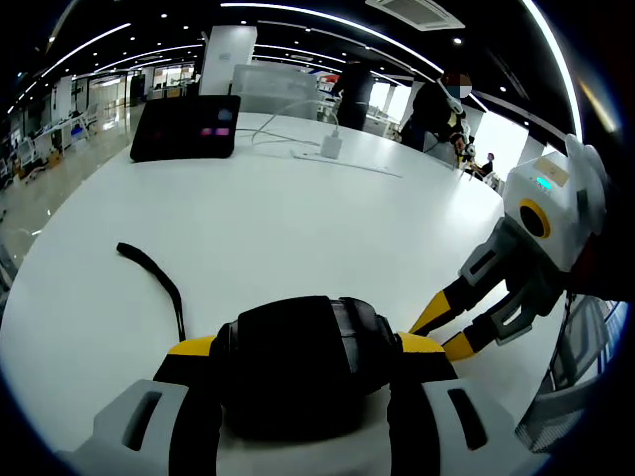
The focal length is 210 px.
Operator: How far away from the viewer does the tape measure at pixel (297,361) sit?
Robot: 0.060 m
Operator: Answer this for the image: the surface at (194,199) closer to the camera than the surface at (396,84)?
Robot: Yep
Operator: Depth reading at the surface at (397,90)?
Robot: 4.992 m
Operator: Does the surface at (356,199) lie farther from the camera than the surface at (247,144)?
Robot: Nope
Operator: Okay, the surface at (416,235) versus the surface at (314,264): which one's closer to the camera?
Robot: The surface at (314,264)
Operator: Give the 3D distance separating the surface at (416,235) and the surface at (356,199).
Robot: 0.119 m
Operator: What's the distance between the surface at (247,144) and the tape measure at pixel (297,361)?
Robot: 0.514 m
